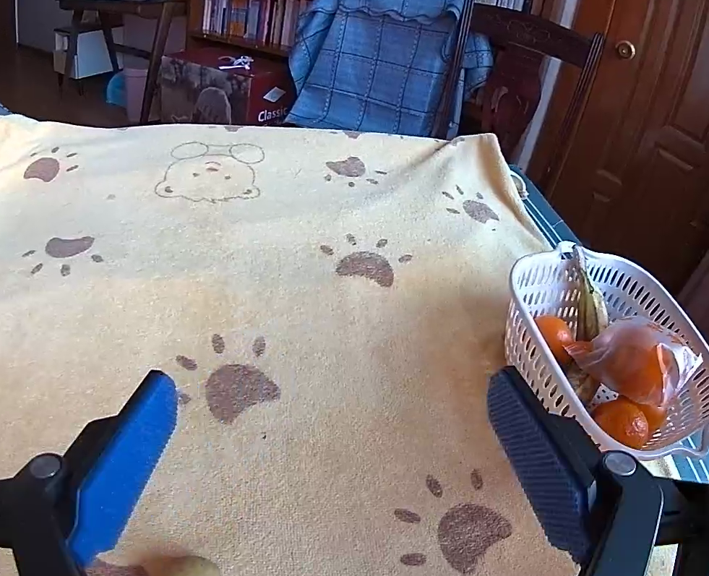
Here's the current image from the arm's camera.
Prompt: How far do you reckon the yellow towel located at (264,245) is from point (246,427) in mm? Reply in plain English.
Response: They're about 160 mm apart.

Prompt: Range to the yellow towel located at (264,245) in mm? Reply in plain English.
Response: I'd estimate 352 mm.

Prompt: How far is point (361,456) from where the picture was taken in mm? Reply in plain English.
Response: Point (361,456) sits about 243 mm away.

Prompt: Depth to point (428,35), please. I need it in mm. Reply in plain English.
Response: Roughly 1144 mm.

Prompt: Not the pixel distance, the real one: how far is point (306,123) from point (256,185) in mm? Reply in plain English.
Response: roughly 1107 mm

